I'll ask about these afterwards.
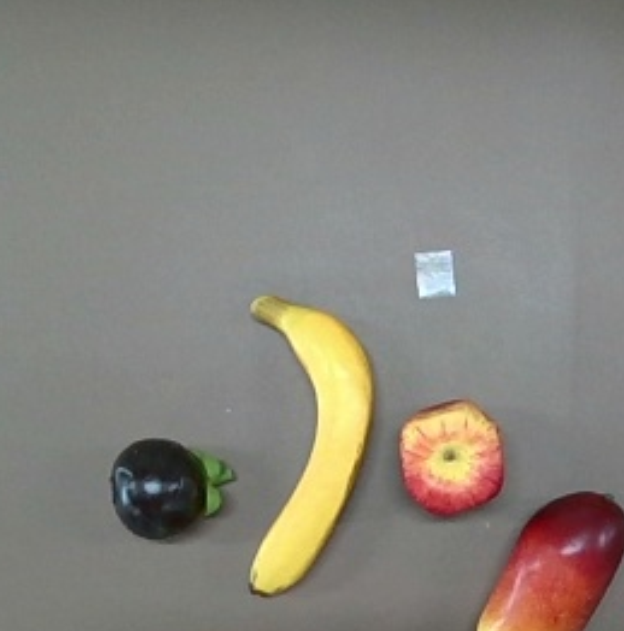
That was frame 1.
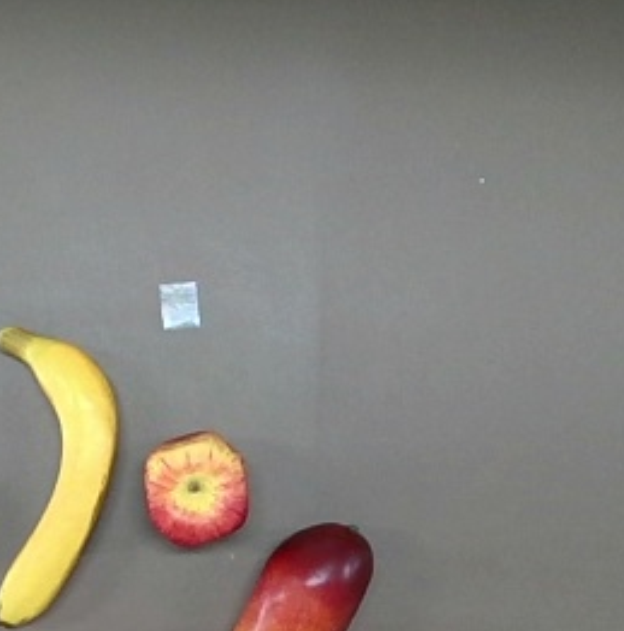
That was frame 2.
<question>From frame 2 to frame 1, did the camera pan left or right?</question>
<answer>left</answer>
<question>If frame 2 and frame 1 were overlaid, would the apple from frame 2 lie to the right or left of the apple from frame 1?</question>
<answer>left</answer>
